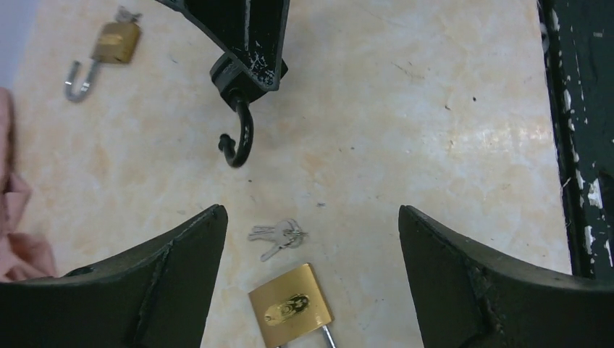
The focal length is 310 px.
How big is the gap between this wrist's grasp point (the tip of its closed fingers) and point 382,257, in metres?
0.105

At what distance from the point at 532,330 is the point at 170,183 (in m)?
0.325

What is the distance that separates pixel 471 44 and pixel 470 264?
222 millimetres

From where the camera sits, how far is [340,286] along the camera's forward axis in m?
0.236

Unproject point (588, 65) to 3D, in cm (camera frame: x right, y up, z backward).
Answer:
(18.7, 7.3, -20.9)

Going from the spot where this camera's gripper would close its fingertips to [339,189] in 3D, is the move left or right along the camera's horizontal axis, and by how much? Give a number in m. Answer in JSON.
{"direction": "right", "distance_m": 0.022}

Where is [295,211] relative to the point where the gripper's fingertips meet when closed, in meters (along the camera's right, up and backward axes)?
(-0.014, -0.012, -0.115)

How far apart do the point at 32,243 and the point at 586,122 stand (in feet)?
1.762

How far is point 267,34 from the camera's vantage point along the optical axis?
19.8 cm

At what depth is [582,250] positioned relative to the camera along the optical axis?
0.189 meters

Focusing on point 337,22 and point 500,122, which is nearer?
point 500,122

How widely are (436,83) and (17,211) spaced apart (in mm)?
512

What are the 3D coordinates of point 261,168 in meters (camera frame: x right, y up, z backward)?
(-0.046, 0.005, -0.286)

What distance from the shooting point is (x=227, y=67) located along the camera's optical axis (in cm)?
23.0

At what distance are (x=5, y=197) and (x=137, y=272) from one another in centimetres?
47.8

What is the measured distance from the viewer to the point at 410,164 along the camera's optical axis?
239 millimetres

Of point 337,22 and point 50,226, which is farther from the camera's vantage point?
point 50,226

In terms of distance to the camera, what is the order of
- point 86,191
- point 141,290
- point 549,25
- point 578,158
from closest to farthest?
1. point 141,290
2. point 578,158
3. point 549,25
4. point 86,191

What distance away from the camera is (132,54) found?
397 millimetres

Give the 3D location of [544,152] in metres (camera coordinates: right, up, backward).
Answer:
(0.157, 0.014, -0.209)

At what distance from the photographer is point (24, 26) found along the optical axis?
53.0 cm

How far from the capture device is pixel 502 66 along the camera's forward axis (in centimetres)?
23.2

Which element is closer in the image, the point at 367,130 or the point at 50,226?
the point at 367,130

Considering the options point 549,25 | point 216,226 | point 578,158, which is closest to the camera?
point 216,226

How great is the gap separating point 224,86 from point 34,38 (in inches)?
20.17

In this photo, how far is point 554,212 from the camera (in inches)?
7.83

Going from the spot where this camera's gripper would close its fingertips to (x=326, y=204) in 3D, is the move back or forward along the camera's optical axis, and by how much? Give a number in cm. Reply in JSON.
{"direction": "forward", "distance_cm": 10.6}
